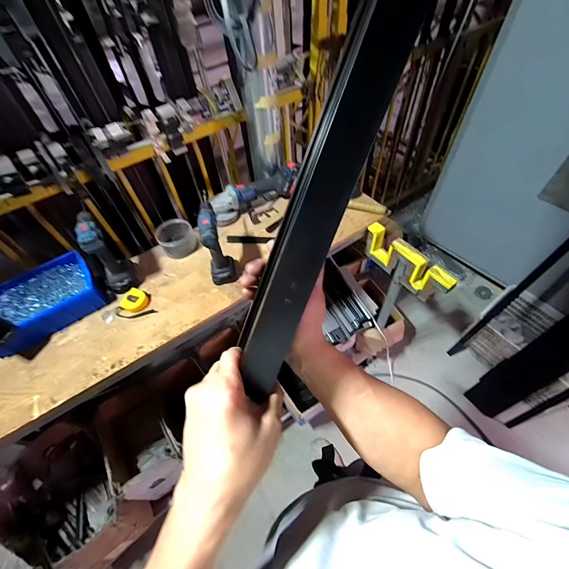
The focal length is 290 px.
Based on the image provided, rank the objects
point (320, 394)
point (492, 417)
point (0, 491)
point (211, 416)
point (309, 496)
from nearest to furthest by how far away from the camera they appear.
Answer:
1. point (211, 416)
2. point (320, 394)
3. point (309, 496)
4. point (0, 491)
5. point (492, 417)

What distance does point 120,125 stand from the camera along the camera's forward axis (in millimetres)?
860

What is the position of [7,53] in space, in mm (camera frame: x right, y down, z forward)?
(-618, -517, 647)

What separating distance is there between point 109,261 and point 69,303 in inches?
6.62

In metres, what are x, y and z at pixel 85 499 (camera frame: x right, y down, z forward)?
(-0.732, 0.795, 1.069)

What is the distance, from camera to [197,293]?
87.5cm

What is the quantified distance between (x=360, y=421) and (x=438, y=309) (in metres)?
1.791

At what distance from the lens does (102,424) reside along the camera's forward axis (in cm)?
108.1

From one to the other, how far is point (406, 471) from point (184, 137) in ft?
3.593

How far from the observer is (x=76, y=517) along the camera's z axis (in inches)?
40.68

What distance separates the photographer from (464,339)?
1.653 meters

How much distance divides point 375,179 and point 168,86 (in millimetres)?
1489

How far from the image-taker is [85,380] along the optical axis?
0.735m

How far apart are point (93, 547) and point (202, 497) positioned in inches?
47.94

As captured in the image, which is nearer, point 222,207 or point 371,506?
point 371,506

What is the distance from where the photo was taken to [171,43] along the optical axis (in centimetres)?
95.3

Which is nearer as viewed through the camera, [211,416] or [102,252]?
[211,416]

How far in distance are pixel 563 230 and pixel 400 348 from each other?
2.960 feet

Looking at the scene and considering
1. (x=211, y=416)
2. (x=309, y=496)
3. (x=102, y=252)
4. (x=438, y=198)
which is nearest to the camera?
(x=211, y=416)

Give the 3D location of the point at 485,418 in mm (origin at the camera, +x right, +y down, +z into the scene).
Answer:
(1003, 668, 1447)

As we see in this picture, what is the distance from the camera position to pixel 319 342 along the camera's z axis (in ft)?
1.090

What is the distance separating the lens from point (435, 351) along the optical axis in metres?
1.701

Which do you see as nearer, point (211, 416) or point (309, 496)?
point (211, 416)
